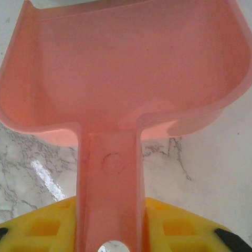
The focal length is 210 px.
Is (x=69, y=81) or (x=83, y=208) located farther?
(x=69, y=81)

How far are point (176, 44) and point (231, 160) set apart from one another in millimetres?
85

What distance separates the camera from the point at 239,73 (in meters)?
0.103

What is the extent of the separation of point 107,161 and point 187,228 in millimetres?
39

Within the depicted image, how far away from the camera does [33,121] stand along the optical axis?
12.9 cm

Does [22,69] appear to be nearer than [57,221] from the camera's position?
No

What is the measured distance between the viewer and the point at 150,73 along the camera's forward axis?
14.1 centimetres

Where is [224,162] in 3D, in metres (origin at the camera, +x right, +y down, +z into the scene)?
(0.063, 0.023, 0.138)

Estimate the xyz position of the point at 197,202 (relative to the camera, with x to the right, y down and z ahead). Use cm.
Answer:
(4.6, 4.9, 13.6)

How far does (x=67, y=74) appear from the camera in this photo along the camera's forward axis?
14.6cm

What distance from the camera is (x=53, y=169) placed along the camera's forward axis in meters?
0.150

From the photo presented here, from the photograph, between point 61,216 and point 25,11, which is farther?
point 25,11

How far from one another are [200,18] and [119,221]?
13.7 cm

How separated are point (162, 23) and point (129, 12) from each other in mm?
27

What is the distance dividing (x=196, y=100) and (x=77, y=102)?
75 millimetres

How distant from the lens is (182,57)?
5.49 inches

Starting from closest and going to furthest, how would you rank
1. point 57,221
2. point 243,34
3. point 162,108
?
point 57,221, point 243,34, point 162,108

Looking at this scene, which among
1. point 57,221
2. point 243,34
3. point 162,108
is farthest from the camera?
point 162,108

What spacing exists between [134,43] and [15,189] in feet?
0.461

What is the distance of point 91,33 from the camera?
0.155 meters

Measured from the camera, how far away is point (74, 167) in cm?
14.9

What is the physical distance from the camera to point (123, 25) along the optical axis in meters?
0.155

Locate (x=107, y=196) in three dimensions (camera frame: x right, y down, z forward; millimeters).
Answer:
(-7, 28, 81)
